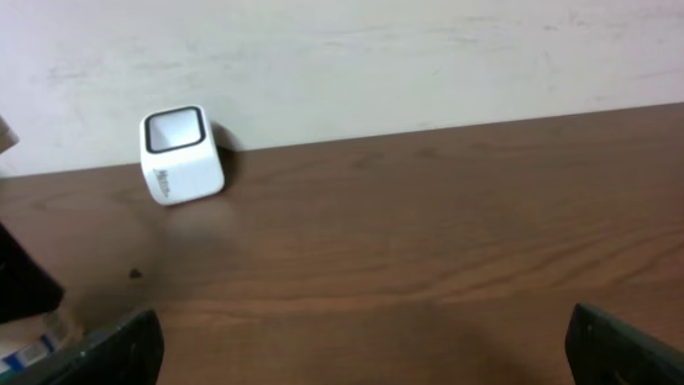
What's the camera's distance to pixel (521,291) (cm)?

31.0

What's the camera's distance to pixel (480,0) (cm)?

51.1

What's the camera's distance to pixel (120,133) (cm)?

61.6

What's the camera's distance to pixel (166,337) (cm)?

33.0

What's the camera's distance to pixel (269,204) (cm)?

48.2

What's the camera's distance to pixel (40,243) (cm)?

48.5

